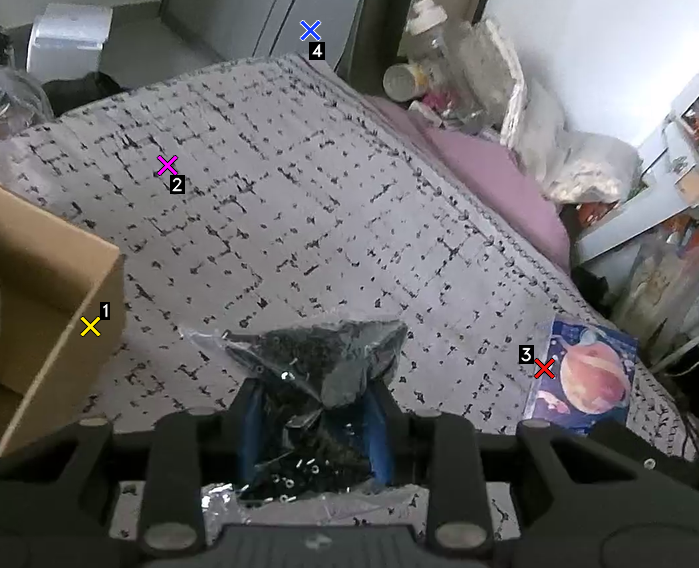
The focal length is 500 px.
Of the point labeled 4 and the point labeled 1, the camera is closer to the point labeled 1.
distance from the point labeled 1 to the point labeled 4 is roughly 111.9 cm
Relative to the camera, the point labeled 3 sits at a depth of 21.3 cm.
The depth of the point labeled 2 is 40.9 cm.
